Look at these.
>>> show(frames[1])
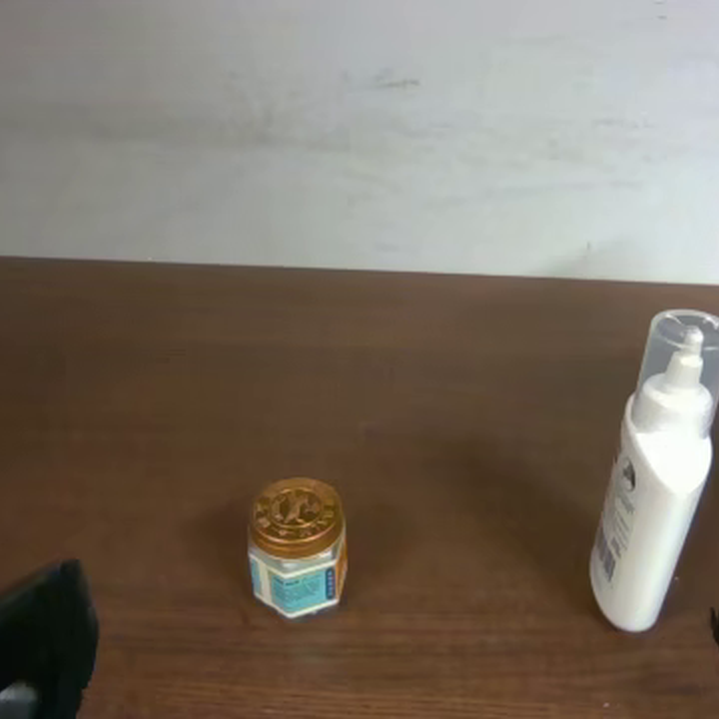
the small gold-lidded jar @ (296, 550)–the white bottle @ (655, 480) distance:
143 millimeters
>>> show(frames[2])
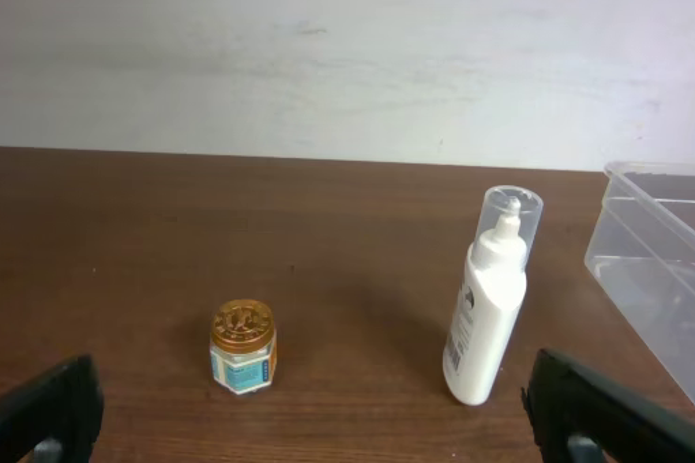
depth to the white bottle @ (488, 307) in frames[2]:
238 millimeters
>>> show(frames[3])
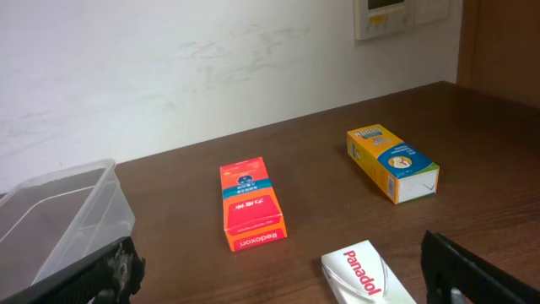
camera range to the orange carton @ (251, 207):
332 millimeters
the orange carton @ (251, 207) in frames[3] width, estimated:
69 millimeters
